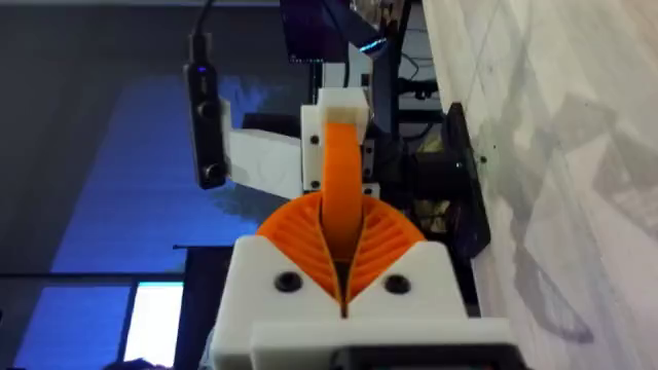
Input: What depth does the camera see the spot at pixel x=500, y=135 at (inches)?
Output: 15
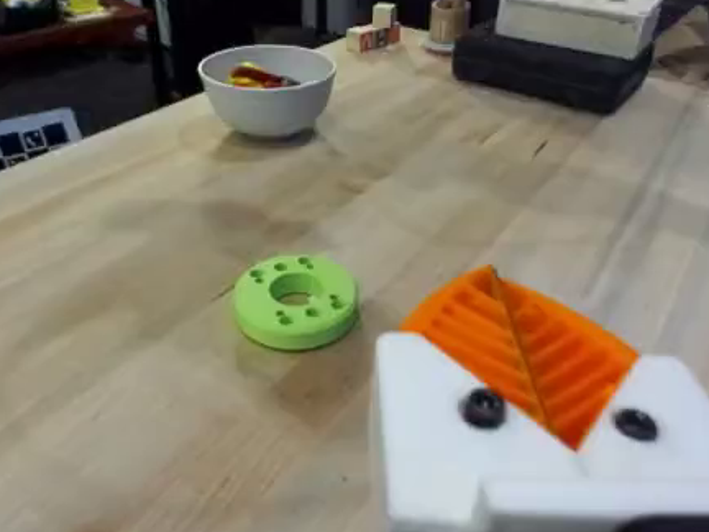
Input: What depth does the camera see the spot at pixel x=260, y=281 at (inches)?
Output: 17
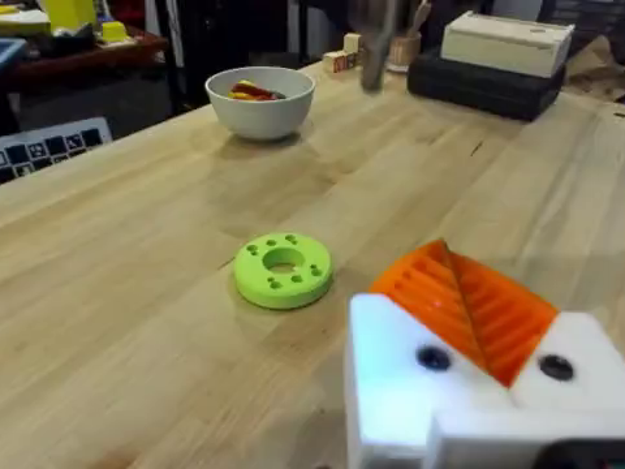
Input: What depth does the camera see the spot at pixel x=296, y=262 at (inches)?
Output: 17
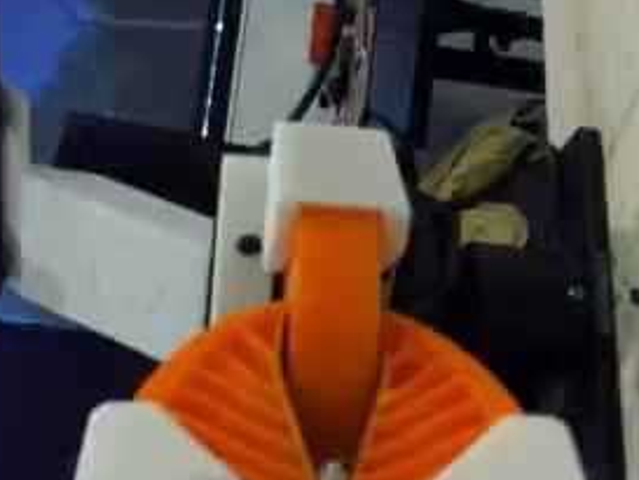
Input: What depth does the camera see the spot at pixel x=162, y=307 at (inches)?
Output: 12
